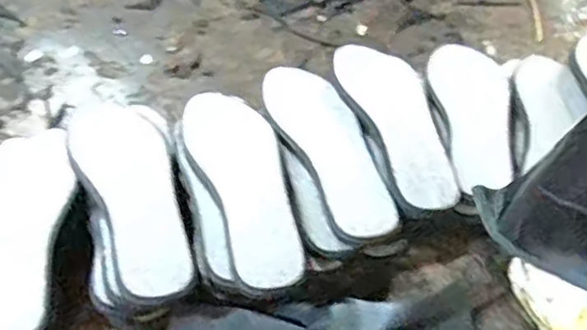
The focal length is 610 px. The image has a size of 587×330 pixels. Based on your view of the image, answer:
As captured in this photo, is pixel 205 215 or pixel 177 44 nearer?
pixel 205 215

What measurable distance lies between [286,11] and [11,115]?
444 millimetres

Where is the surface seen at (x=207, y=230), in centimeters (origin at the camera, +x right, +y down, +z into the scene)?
(-8.6, 6.5, 61.1)

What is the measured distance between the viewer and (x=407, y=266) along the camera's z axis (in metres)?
0.676

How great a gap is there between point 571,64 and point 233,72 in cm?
45.3

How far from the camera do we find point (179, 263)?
22.50 inches

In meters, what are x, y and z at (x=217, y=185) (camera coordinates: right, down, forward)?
(-0.078, 0.021, 0.630)

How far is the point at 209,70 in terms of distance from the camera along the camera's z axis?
899mm

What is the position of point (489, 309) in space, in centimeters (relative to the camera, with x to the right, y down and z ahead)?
(20.7, 15.3, 64.8)

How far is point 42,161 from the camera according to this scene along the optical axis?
669 millimetres

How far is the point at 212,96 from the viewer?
0.693 meters

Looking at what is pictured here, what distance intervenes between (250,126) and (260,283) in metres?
0.189

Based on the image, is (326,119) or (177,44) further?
(177,44)

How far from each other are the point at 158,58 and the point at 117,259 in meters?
0.410

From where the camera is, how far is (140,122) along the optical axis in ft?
2.176

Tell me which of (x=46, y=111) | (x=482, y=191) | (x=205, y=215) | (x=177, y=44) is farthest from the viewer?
(x=177, y=44)

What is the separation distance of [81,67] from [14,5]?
0.204m

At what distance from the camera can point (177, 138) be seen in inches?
27.11

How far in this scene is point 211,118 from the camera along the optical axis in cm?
67.5

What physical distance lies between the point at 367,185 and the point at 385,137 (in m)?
0.068

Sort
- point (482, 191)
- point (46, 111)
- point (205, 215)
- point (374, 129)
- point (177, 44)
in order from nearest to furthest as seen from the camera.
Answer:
point (482, 191)
point (205, 215)
point (374, 129)
point (46, 111)
point (177, 44)

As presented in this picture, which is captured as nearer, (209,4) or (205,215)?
(205,215)

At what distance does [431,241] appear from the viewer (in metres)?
0.681
